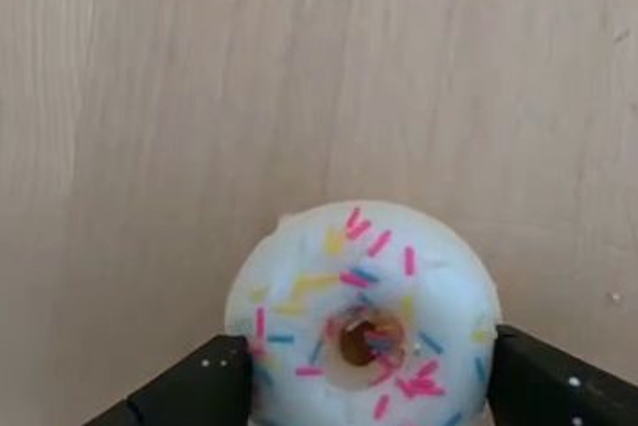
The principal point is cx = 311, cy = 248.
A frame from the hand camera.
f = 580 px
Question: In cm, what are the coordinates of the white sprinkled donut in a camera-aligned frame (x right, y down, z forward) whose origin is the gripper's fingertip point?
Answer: (-0.2, -0.8, -1.2)

